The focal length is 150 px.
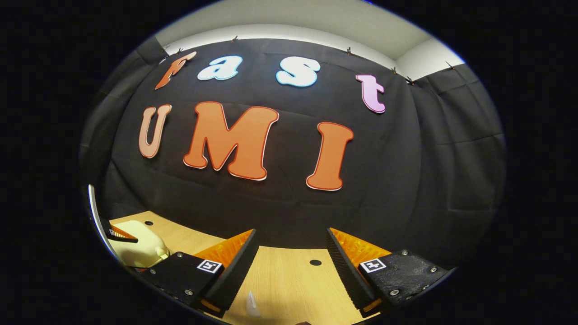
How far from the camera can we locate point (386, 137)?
58.8 centimetres

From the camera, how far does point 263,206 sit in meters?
0.533

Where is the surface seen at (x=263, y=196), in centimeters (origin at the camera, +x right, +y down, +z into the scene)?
(-10.2, 12.9, 52.8)

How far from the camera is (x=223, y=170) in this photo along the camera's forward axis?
0.496 metres

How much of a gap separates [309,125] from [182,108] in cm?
57.1

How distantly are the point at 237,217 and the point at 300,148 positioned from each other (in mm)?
402

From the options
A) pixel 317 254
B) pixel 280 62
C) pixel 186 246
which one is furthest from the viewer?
pixel 317 254

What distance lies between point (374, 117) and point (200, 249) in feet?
3.357

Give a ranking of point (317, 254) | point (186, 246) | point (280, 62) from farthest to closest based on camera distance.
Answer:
point (317, 254) > point (280, 62) > point (186, 246)

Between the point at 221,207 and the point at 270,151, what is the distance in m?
0.323

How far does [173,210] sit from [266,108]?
673 millimetres

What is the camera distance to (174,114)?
0.448m

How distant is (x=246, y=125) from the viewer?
49.4 cm

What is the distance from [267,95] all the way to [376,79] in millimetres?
619

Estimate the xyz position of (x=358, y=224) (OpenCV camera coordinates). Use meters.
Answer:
(0.333, 0.321, 0.602)

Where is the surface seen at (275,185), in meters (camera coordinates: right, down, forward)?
(-0.057, 0.079, 0.528)

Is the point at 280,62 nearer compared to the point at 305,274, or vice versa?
the point at 305,274

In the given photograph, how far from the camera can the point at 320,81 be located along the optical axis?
1.735 ft

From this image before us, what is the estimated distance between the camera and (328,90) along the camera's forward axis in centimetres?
53.5

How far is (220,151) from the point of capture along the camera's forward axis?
1.591 ft

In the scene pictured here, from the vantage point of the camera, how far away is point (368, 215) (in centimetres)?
60.1

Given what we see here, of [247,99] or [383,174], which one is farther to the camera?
[383,174]

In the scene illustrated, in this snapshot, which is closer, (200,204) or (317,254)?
(200,204)
